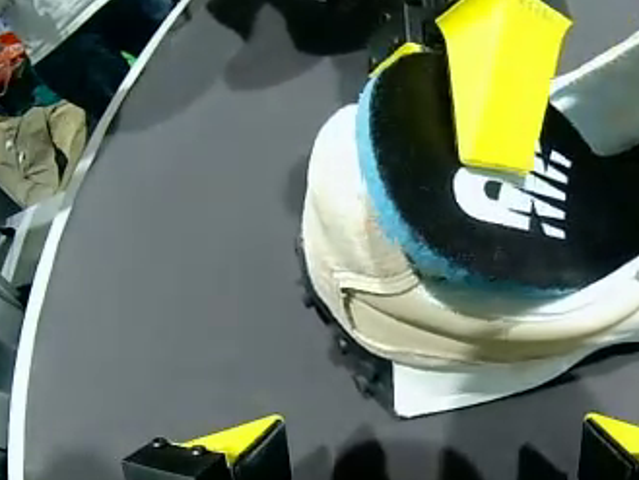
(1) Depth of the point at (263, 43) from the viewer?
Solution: Around 0.381 metres.
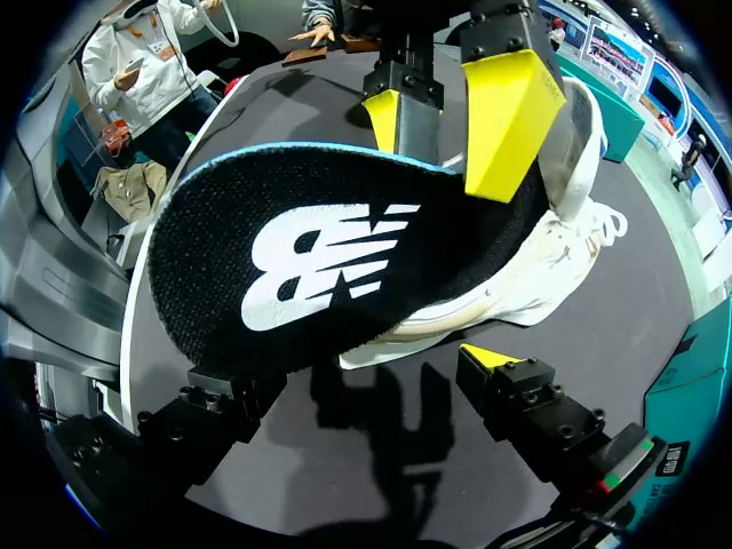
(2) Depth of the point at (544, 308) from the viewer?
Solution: Around 0.154 metres.
